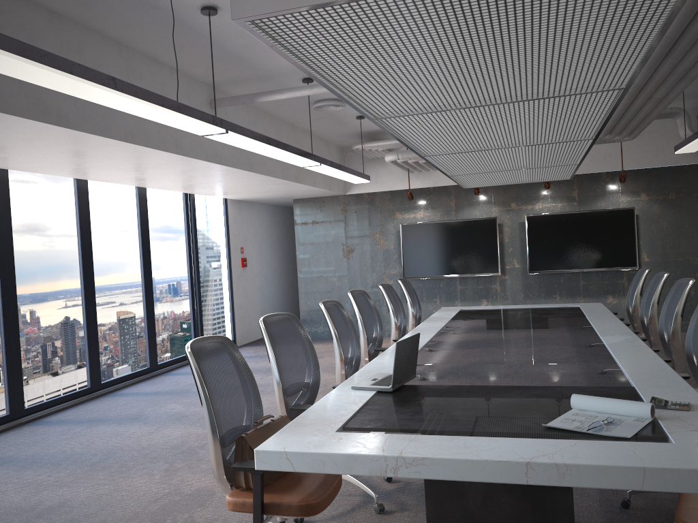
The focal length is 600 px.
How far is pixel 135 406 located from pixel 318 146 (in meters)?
4.81

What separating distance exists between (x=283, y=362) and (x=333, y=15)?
7.79ft

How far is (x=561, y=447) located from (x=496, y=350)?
2.18 meters

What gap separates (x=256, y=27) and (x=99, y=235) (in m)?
6.11

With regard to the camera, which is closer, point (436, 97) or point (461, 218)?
point (436, 97)

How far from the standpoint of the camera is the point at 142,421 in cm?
591

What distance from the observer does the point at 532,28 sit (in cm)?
218

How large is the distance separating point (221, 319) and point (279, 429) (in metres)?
7.30

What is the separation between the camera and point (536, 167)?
628 centimetres

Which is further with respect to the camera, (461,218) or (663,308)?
(461,218)

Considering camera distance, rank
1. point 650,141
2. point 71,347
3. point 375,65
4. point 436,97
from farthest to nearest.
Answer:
1. point 650,141
2. point 71,347
3. point 436,97
4. point 375,65

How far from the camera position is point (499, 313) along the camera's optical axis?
22.2 feet

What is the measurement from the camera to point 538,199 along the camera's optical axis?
9.73m

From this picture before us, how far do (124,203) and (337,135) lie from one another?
3.37 metres

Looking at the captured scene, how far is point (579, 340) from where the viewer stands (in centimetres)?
472

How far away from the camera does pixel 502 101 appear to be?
10.6ft

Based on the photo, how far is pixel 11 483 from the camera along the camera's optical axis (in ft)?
14.5

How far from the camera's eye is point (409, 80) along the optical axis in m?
2.75

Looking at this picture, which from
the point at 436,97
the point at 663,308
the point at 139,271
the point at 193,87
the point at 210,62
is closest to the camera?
the point at 436,97

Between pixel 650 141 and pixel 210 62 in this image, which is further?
pixel 650 141

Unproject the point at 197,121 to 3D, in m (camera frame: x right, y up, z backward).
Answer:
(-0.99, 0.92, -3.96)

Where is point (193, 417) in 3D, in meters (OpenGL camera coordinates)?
(-1.54, -1.54, -5.97)

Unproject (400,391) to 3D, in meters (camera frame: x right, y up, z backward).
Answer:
(0.29, -0.73, -3.39)
